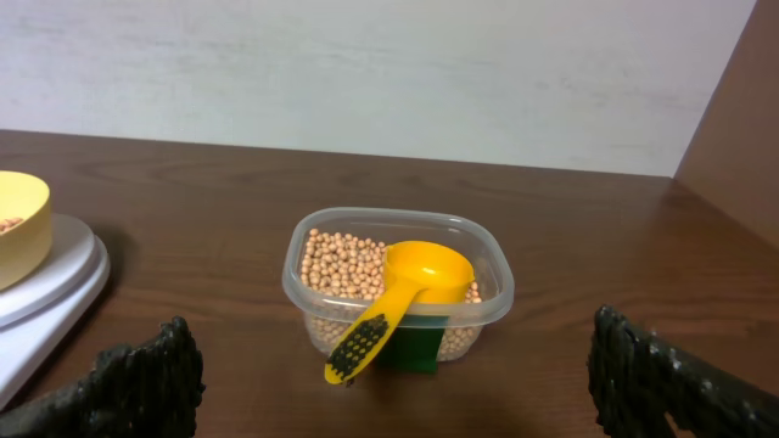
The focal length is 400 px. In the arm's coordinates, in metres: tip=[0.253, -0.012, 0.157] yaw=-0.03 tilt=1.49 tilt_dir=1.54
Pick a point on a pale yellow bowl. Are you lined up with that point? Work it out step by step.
Pale yellow bowl: at (26, 242)
Spot straight below the gripper: below the image
Error right in the image ≈ -0.234 m
Error up in the image ≈ 0.149 m
Image right, in the arm's axes = (cos(yaw), sin(yaw)) = (cos(-0.03), sin(-0.03)) = (1.000, -0.030)
Image up, in the arm's axes = (-sin(yaw), cos(yaw)) = (0.030, 1.000)
Move = error right · image right + error up · image up = -0.234 · (1.000, -0.030) + 0.149 · (0.030, 1.000) = (-0.230, 0.156) m
New position = tip + move = (0.253, -0.012) + (-0.230, 0.156) = (0.023, 0.144) m
Length of the move = √((-0.230)² + 0.156²) = 0.278 m
Lined up (within 0.02 m)? 0.278 ≥ 0.02, so no
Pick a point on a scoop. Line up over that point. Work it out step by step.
Scoop: at (429, 271)
Spot straight below the gripper: below the image
Error right in the image ≈ 0.039 m
Error up in the image ≈ 0.172 m
Image right, in the arm's axes = (cos(yaw), sin(yaw)) = (cos(-0.03), sin(-0.03)) = (1.000, -0.030)
Image up, in the arm's axes = (-sin(yaw), cos(yaw)) = (0.030, 1.000)
Move = error right · image right + error up · image up = 0.039 · (1.000, -0.030) + 0.172 · (0.030, 1.000) = (0.044, 0.171) m
New position = tip + move = (0.253, -0.012) + (0.044, 0.171) = (0.297, 0.159) m
Length of the move = √(0.044² + 0.171²) = 0.177 m
Already lined up (within 0.02 m)? 0.177 ≥ 0.02, so no
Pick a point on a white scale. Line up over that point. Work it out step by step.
White scale: at (44, 303)
Spot straight below the gripper: below the image
Error right in the image ≈ -0.225 m
Error up in the image ≈ 0.137 m
Image right, in the arm's axes = (cos(yaw), sin(yaw)) = (cos(-0.03), sin(-0.03)) = (1.000, -0.030)
Image up, in the arm's axes = (-sin(yaw), cos(yaw)) = (0.030, 1.000)
Move = error right · image right + error up · image up = -0.225 · (1.000, -0.030) + 0.137 · (0.030, 1.000) = (-0.221, 0.144) m
New position = tip + move = (0.253, -0.012) + (-0.221, 0.144) = (0.032, 0.132) m
Length of the move = √((-0.221)² + 0.144²) = 0.264 m
Already lined up (within 0.02 m)? 0.264 ≥ 0.02, so no
